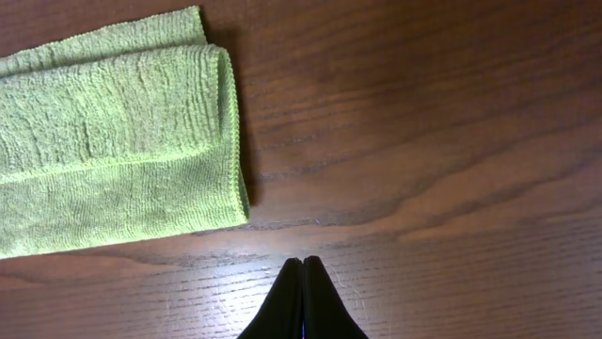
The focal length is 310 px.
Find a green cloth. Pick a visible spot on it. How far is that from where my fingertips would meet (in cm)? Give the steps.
Where the fingertips would meet: at (297, 280), depth ≈ 9.5 cm
Green cloth: at (119, 165), depth ≈ 19.1 cm
Forward = object depth - fingertip depth = 19.1 - 9.5 = 9.6 cm
Right of the fingertips ≈ -11.2 cm
Down from the fingertips ≈ -3.7 cm
Straight-line distance = √(forward² + right² + down²) = √(9.6² + (-11.2)² + (-3.7)²) = 15.2 cm
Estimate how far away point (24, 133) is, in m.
0.189
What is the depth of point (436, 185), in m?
0.172
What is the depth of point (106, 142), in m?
0.186
